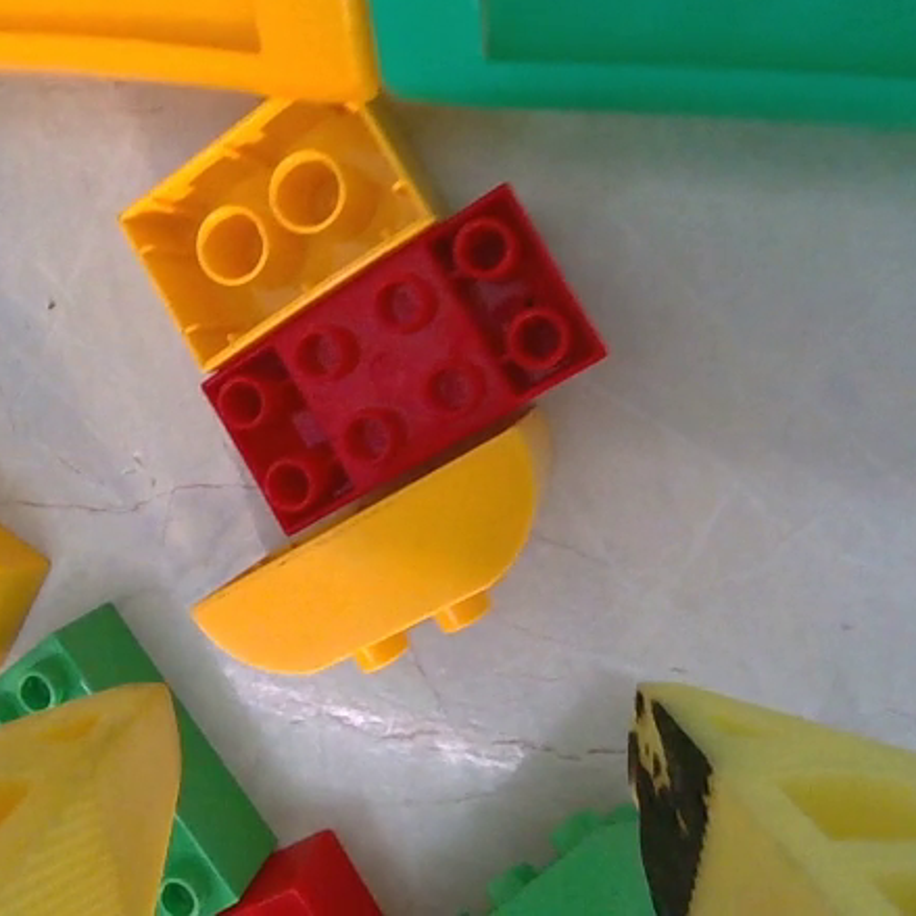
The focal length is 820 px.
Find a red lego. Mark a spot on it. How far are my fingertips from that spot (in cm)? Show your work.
Where the fingertips would meet: pixel (401, 727), depth ≈ 9.3 cm
Red lego: pixel (401, 368), depth ≈ 13.4 cm
Ahead = object depth - fingertip depth = 13.4 - 9.3 = 4.1 cm
Right of the fingertips ≈ 0.1 cm
Down from the fingertips ≈ -4.3 cm
Total distance = sqrt(ahead^2 + right^2 + down^2) = sqrt(4.1^2 + 0.1^2 + (-4.3)^2) = 5.9 cm
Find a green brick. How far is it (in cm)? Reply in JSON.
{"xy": [220, 848], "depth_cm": 16.1}
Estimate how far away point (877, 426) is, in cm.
13.4
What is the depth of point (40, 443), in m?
0.180
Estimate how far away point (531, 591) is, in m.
0.154
